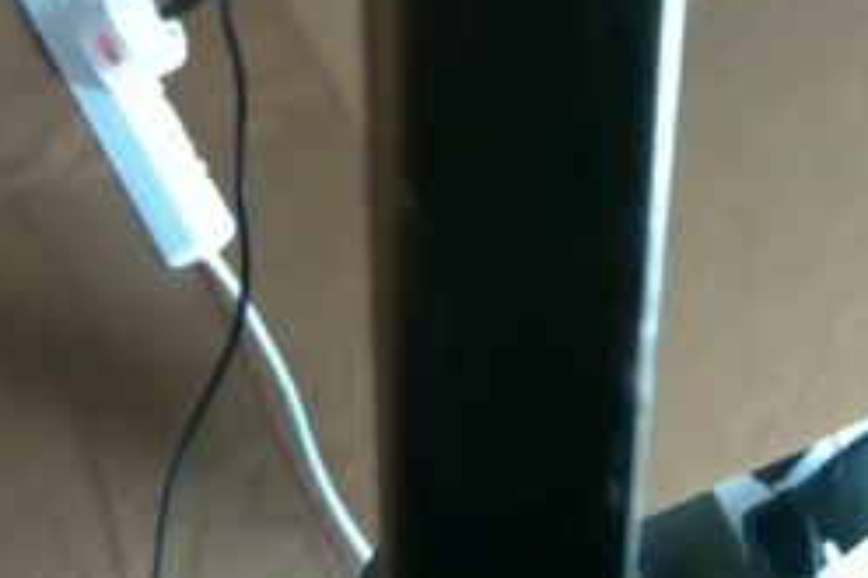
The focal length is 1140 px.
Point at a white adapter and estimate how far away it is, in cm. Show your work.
Position in the image: (113, 40)
Edge pixels: (85, 113), (183, 58)
Size in pixels = √((183 - 85)² + (113 - 58)²) = 112 px
Real size ≈ 6.2 cm
Distance = focal length × real size / size in pixels = 1140 × 6.2 / 112 = 63.1 cm
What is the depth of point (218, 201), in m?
0.685
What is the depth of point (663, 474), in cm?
108.3
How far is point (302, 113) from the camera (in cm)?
95.0
